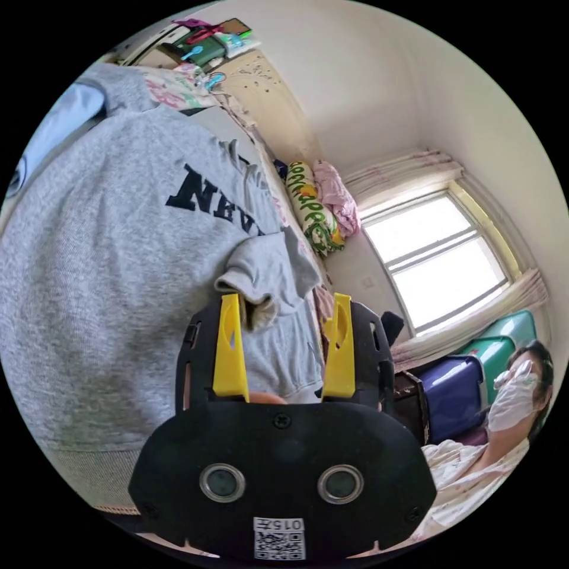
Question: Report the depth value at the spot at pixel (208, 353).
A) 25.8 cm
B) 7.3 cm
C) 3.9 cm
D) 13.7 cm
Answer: B

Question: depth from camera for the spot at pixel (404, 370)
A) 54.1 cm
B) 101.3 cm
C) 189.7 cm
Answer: B

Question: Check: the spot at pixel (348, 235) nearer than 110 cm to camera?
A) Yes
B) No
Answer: B

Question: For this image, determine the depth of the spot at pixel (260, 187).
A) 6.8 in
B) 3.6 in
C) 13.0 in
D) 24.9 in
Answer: D

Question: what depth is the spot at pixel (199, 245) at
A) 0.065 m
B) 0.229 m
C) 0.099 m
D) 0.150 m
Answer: B

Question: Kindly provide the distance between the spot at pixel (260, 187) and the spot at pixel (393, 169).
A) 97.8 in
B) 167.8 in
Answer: A

